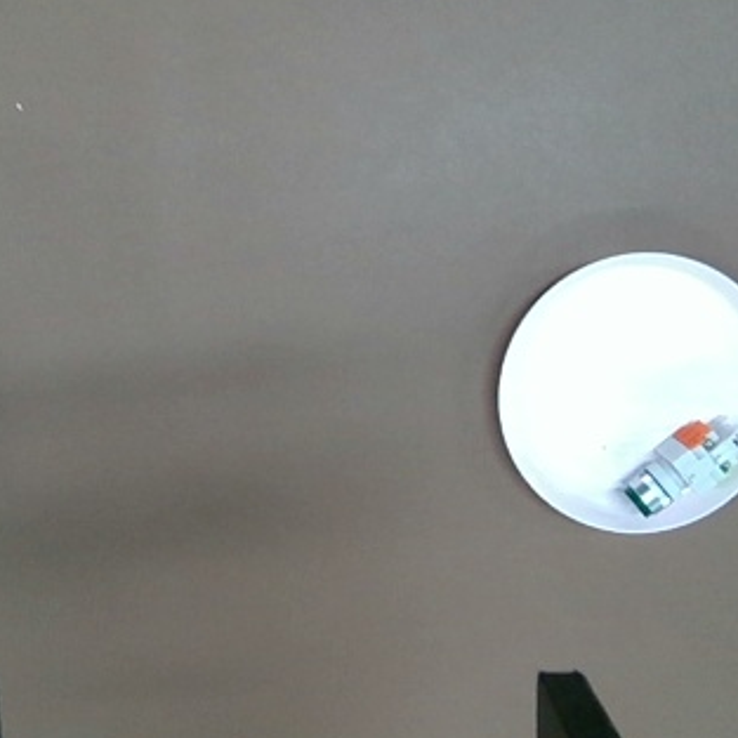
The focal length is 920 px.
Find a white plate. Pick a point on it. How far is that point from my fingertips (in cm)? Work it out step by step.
Where the fingertips would meet: pixel (268, 691), depth ≈ 16.4 cm
White plate: pixel (644, 343), depth ≈ 60.0 cm
Ahead = object depth − fingertip depth = 60.0 − 16.4 = 43.6 cm
Right of the fingertips ≈ 21.9 cm
Down from the fingertips ≈ -7.1 cm
Distance = √(ahead² + right² + down²) = √(43.6² + 21.9² + (-7.1)²) = 49.3 cm
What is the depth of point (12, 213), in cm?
60.2
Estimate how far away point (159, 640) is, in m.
0.642
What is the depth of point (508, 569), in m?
0.628
